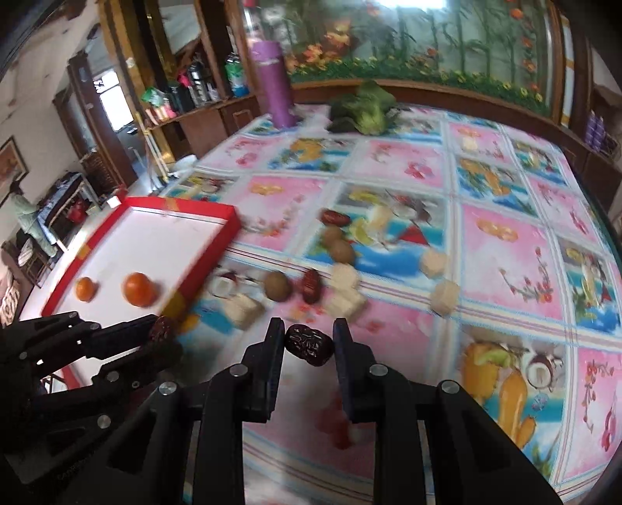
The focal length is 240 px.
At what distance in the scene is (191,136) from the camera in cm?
141.1

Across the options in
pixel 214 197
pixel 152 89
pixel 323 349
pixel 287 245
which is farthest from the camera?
pixel 152 89

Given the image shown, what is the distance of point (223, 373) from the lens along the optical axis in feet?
0.245

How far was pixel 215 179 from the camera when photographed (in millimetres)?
367

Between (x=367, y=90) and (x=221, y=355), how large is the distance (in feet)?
1.448

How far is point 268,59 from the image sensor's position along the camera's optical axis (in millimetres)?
357

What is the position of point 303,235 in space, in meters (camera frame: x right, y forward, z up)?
(-0.005, 0.240, 0.028)

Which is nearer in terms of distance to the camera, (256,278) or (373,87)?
(256,278)

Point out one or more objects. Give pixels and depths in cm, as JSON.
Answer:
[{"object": "bench", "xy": [505, 272], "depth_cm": 16.7}]

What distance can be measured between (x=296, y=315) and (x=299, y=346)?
2.74 inches

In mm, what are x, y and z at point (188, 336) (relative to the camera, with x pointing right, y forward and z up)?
(-105, 183, -64)

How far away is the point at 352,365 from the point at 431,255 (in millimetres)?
135

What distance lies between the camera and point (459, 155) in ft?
1.000

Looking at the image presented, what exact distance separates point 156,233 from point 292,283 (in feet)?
0.717

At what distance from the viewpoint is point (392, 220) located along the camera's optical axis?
0.232 metres

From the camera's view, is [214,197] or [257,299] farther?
[214,197]

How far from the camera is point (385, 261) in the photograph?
0.202 m

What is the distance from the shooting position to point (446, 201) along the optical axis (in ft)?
0.778
